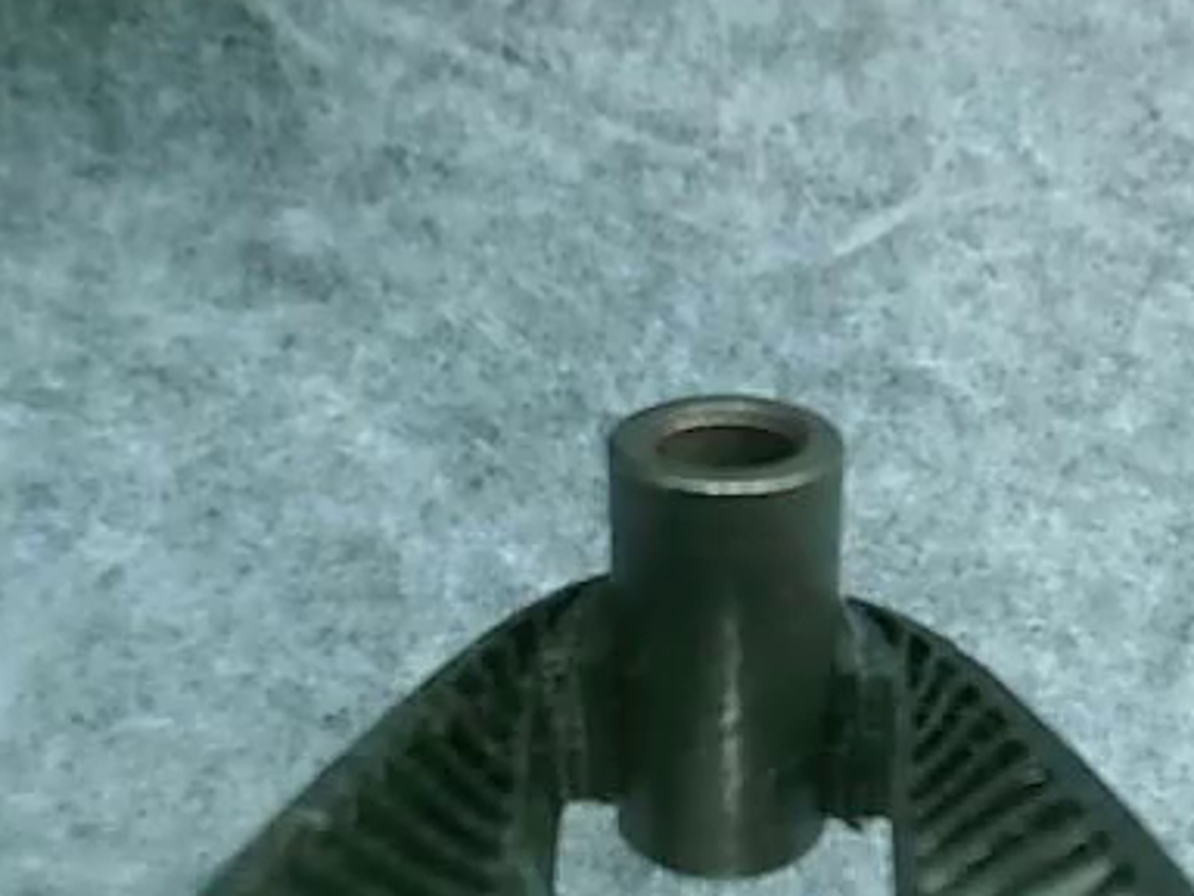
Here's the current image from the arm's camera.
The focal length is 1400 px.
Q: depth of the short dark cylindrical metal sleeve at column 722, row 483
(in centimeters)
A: 10.4cm
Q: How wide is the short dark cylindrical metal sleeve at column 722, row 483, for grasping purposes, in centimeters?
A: 1.8cm
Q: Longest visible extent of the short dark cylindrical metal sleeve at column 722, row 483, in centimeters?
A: 3.9cm
